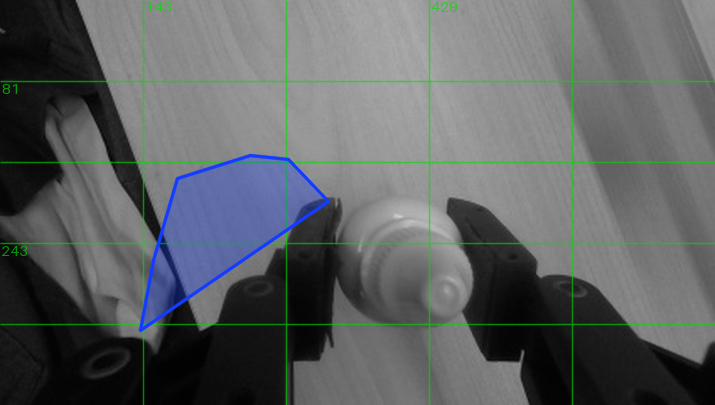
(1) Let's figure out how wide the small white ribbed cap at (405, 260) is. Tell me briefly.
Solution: I'd put it at 2.3 centimetres.
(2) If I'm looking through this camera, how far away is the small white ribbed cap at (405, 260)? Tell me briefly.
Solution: It's 7.3 centimetres away.
